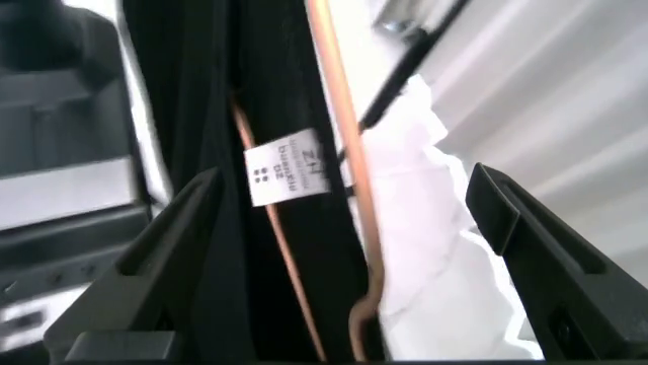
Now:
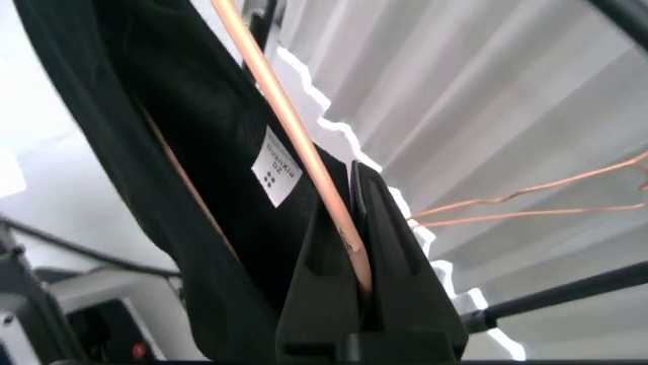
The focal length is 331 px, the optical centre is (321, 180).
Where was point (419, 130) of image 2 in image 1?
[549, 189]
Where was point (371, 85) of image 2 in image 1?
[500, 126]
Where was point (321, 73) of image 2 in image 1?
[444, 100]
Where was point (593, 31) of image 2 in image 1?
out of view
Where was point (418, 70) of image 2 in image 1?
[569, 122]
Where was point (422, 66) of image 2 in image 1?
[576, 119]
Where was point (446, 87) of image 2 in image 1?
[602, 150]
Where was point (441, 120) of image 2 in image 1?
[584, 186]
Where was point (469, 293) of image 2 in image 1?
out of view
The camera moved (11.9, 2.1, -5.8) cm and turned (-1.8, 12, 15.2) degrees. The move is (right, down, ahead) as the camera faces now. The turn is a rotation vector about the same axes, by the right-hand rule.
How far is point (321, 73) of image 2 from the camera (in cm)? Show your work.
In image 1: (444, 100)
Lens distortion: small
Corrected for the turn = (444, 100) rotated by (1.8, -12, -15.2) degrees = (346, 73)
Parallax in x = 346 - 321 = 25 px
Pixels from centre = 346 - 321 = 25 px
Depth = (focal length × move right - pixels from centre × move ahead) / parallax = (331 × 11.9 - 25 × (-5.8)) / 25 = (3938.9 - (-145)) / 25 = 4083.9 / 25 = 163.4 cm
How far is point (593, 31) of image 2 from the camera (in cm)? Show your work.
In image 1: out of view, so can't triangulate
Depth ≈ 78.9 cm
